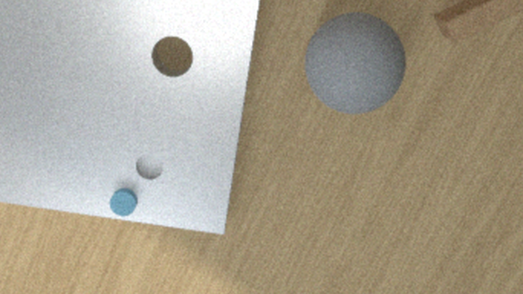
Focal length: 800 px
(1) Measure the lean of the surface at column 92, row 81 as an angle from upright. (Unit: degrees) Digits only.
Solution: 90
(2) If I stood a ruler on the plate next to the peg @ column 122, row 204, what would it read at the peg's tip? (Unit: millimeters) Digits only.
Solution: 7
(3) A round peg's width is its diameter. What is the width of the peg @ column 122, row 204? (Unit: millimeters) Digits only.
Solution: 15
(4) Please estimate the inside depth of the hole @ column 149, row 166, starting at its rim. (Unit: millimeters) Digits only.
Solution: 7
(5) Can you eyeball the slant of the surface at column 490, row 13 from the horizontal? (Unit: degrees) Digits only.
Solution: 1
